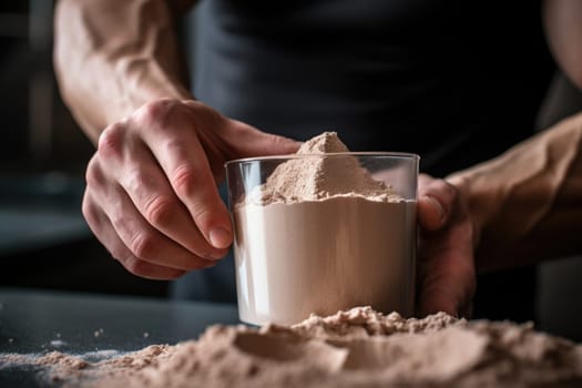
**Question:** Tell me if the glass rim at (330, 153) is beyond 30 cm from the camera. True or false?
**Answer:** True

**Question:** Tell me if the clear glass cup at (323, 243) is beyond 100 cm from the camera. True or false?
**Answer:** False

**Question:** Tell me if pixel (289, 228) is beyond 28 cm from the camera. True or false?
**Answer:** True

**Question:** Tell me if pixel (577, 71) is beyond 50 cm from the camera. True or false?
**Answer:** True

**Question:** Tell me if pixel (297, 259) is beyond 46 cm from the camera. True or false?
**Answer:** True

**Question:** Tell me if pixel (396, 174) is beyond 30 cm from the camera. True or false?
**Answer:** True

